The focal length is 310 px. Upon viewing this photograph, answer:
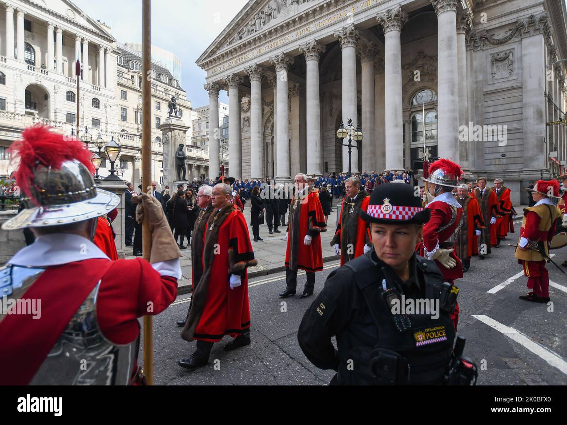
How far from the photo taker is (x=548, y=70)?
24.0 m

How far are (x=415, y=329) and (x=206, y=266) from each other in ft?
9.17

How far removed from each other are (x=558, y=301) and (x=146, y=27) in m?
7.38

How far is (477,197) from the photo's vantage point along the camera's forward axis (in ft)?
34.7

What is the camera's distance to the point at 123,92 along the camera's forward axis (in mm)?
57809

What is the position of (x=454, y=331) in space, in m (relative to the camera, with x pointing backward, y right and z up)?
(-1.77, 0.96, -0.67)

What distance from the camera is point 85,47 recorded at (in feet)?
158

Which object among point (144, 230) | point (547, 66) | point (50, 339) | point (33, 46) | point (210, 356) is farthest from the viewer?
point (33, 46)

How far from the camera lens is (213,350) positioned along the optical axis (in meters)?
3.97

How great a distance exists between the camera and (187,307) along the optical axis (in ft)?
17.7

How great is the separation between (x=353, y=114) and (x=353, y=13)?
7229mm

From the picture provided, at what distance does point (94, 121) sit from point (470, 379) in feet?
194

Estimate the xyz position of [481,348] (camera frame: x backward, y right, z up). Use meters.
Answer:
(-3.81, 2.41, -1.66)

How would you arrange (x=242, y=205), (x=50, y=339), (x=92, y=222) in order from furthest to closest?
1. (x=242, y=205)
2. (x=92, y=222)
3. (x=50, y=339)

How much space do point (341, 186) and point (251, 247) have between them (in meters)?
19.0

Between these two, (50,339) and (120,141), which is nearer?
(50,339)

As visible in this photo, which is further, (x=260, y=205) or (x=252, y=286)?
(x=260, y=205)

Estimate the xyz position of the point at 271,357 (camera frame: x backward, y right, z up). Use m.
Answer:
(-3.71, -0.14, -1.71)

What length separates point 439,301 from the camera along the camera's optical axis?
1727 millimetres

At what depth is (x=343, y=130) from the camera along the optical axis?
1793 cm

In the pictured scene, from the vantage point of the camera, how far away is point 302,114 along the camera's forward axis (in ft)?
113

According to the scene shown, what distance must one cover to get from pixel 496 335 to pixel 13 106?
177 ft

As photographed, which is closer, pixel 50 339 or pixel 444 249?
pixel 50 339
